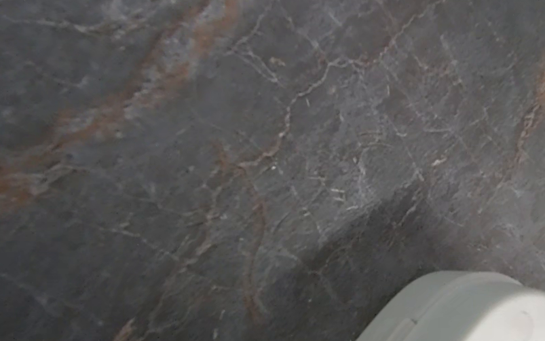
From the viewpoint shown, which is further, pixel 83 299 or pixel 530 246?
pixel 530 246

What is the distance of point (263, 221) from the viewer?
0.122m

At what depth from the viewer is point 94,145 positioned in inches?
4.54

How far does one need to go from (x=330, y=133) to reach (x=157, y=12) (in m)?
0.050

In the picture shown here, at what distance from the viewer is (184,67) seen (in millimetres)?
121

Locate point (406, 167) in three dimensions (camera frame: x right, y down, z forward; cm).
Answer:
(4.1, -0.1, 13.3)

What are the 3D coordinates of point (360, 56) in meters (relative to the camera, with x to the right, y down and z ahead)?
(0.026, -0.031, 0.133)

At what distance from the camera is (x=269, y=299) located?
4.75 inches

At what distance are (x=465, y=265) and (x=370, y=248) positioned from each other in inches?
1.36

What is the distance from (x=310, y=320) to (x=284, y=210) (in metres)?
0.029

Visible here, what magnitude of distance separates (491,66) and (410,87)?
0.033 meters

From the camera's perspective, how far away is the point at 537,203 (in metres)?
0.144

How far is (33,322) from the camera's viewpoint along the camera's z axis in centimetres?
10.9

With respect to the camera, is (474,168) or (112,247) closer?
(112,247)

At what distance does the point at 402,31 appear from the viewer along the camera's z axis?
5.40 inches

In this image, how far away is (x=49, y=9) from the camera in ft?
0.381

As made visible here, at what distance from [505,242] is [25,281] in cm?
13.3

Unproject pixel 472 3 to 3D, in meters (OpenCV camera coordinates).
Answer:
(0.066, -0.052, 0.144)

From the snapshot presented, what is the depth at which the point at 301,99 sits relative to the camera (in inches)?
5.02

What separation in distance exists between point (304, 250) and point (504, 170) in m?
0.074

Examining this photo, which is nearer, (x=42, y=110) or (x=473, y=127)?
(x=42, y=110)
